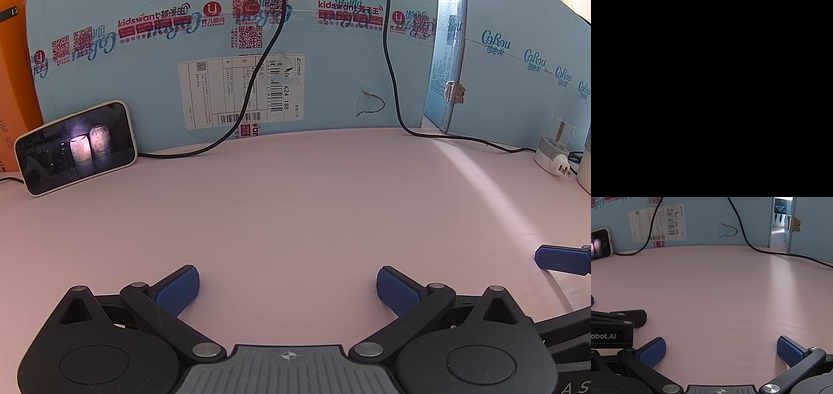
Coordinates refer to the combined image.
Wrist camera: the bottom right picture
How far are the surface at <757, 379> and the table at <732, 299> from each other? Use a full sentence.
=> Measured point to point, the surface at <757, 379> and the table at <732, 299> are 4.1 inches apart.
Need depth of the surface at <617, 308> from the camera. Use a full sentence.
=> From where the picture was taken, the surface at <617, 308> is about 7.8 inches away.
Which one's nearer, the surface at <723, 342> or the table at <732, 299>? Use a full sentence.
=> In the comparison between the surface at <723, 342> and the table at <732, 299>, the closer to the camera is the surface at <723, 342>.
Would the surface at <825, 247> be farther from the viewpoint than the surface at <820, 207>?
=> Yep.
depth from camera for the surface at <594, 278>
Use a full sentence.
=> The distance from the camera to the surface at <594, 278> is 10.7 inches.
